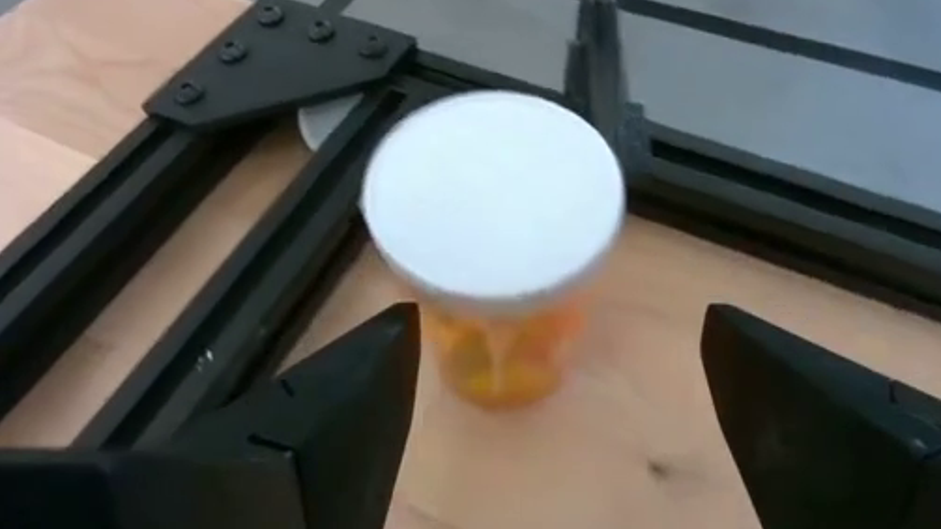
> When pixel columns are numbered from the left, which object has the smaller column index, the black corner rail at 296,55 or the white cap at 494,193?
the black corner rail
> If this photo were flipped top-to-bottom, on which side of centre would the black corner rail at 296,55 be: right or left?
left
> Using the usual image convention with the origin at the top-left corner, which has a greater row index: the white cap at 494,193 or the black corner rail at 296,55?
the white cap
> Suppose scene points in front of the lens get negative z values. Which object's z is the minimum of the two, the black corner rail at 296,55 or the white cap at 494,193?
the black corner rail
